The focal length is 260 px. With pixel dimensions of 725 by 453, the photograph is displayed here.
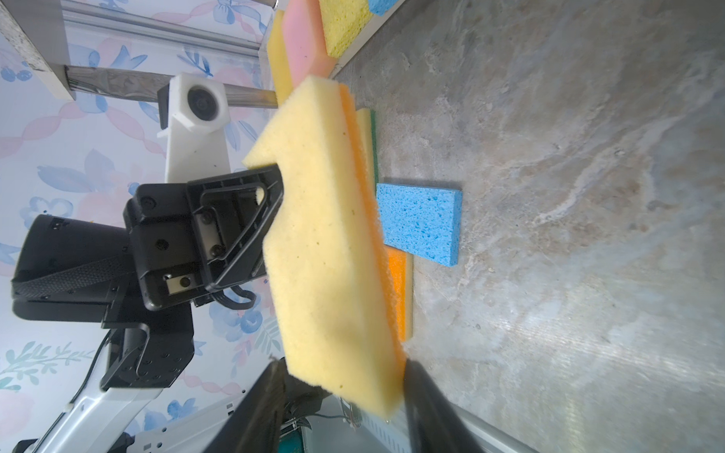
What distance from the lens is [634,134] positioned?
177 millimetres

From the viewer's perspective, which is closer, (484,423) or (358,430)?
(484,423)

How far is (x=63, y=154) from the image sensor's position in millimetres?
505

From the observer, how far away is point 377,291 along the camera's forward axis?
9.8 centimetres

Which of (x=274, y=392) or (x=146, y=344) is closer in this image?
(x=274, y=392)

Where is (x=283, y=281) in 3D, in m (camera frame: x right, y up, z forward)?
(-0.041, -0.027, 0.132)

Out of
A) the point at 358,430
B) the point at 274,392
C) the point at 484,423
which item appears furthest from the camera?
the point at 358,430

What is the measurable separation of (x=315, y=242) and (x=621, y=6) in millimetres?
233

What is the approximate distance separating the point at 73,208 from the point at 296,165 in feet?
2.32

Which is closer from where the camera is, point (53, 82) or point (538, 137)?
point (538, 137)

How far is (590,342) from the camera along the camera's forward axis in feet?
0.68

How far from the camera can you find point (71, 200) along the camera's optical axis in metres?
0.51

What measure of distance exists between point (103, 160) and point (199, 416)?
1.829 ft

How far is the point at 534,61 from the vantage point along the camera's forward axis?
21.3cm

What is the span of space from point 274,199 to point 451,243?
204 millimetres

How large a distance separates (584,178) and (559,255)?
0.06m

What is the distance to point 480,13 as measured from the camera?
24.0 centimetres

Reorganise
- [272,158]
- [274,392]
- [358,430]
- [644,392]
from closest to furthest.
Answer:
[274,392] → [272,158] → [644,392] → [358,430]

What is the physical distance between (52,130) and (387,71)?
0.70m

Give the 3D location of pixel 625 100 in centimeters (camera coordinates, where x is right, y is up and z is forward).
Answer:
(16.4, 7.4, 17.9)

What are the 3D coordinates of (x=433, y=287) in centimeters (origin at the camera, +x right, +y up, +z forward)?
(8.2, -6.8, 32.0)

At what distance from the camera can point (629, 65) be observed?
175mm

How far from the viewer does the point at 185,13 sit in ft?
1.98
